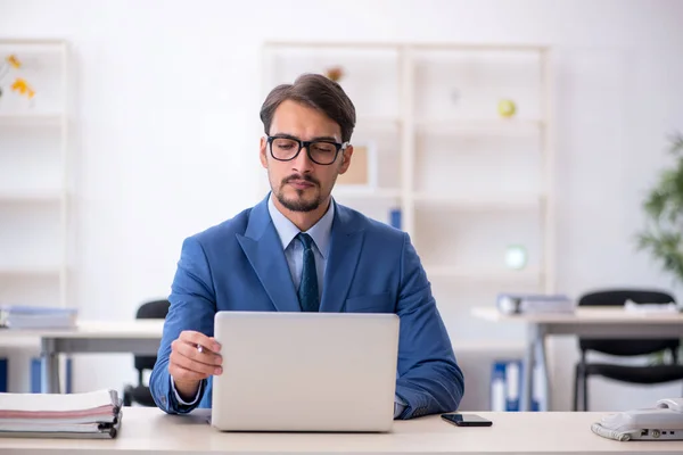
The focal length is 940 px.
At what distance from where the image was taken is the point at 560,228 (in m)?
5.98

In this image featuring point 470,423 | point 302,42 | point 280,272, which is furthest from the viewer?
point 302,42

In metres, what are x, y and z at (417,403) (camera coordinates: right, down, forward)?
(0.16, 0.36, 1.92)

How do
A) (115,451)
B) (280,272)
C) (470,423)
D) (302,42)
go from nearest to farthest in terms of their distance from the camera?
(115,451) → (470,423) → (280,272) → (302,42)

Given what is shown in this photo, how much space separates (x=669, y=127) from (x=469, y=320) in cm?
179

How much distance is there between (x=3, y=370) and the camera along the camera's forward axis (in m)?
5.67

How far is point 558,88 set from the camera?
596 cm

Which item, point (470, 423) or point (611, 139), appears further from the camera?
point (611, 139)

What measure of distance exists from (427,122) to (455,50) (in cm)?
58

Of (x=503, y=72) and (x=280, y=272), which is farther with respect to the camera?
(x=503, y=72)

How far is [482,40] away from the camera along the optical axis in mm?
5910

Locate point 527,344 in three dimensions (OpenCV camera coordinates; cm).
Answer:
(94, 59, 473)

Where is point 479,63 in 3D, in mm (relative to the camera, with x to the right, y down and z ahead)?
(875, -1041, 5934)

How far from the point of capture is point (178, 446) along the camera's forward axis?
1.56 metres

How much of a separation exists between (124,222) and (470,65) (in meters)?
2.37

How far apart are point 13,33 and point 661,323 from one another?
405cm

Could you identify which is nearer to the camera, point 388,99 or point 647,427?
point 647,427

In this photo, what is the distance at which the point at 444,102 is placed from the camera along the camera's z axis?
592cm

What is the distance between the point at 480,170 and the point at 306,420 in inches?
175

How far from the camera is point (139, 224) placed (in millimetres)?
5727

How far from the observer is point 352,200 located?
5.87m

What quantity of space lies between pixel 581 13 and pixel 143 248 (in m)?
3.13

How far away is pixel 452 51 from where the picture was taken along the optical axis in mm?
5906
